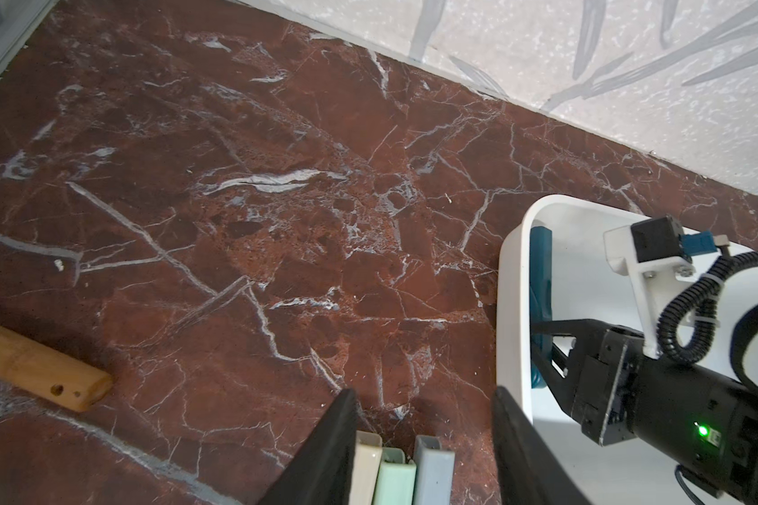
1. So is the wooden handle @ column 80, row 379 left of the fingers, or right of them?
That's left.
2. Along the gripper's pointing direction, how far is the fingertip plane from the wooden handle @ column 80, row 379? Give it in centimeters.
The wooden handle @ column 80, row 379: 6.9 cm.
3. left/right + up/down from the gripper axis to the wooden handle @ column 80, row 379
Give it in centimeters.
It's 21.6 cm left and 7.6 cm down in the gripper's frame.
